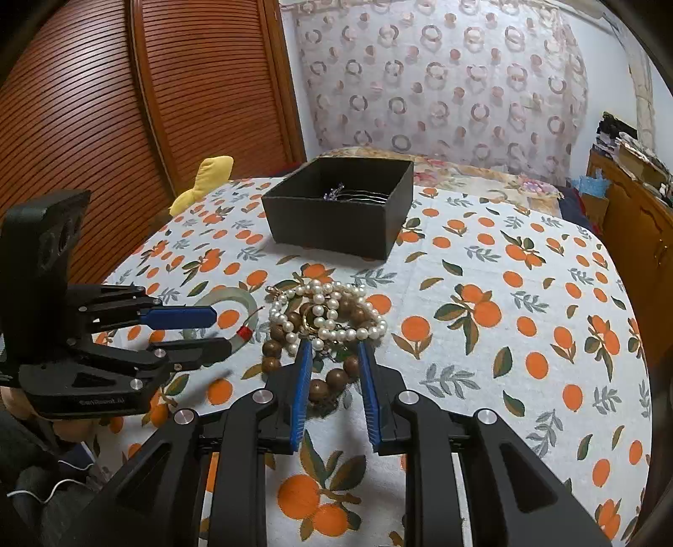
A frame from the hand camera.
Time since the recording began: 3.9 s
Prompt: am i right that the yellow plush toy at 206,177 is further from camera than the point at 464,113
Response: nope

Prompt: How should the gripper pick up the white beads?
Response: Grip a few beads gently and lift slowly so the strand doesn't snag on the brown beads or snap.

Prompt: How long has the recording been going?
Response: 3.9 seconds

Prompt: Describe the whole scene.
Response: A table with an orange fruit and leaf print cloth stands in a room, with a black open box and a pile of beaded jewellery on it. Black gripper jaws with blue tips reach in from the bottom, and another similar gripper is at the left. Behind the table are a patterned curtain, slatted brown doors and a wooden cabinet with things piled on top.

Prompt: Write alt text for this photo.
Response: Two black grippers with blue tips reach toward beaded jewellery on a fruit-print tablecloth.

